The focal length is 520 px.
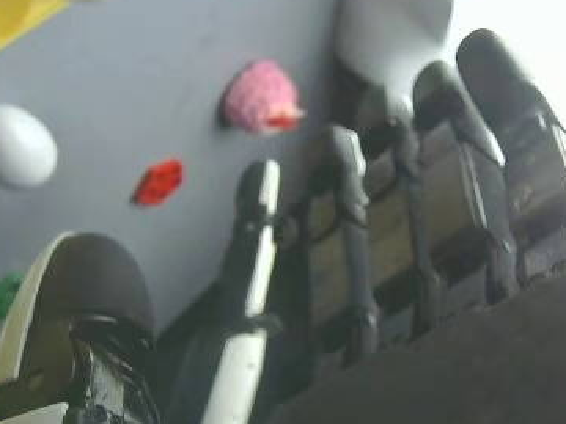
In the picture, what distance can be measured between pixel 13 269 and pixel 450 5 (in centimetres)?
43.9

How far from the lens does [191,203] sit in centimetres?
61.9

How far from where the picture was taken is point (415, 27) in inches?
20.67

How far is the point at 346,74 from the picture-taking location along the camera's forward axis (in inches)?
27.15

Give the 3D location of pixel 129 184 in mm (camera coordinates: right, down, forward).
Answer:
(-137, -24, 506)

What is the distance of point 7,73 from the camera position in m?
0.34

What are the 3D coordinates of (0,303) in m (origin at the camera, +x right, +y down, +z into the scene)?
(-0.233, 0.078, 0.470)

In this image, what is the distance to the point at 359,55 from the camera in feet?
2.03

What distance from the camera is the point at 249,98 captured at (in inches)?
20.22

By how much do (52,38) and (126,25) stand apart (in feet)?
0.17

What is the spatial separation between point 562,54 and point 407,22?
16.3 centimetres

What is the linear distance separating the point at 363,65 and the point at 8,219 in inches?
15.91

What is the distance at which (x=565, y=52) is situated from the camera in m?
0.42

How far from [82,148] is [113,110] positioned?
0.123 feet

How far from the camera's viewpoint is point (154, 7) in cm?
38.6

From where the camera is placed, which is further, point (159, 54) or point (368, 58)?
point (368, 58)

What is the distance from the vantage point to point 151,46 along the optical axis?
410 mm

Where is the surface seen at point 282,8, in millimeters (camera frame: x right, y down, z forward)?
(1, -186, 497)

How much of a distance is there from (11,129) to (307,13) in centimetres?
31.2

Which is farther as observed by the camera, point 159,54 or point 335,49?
point 335,49
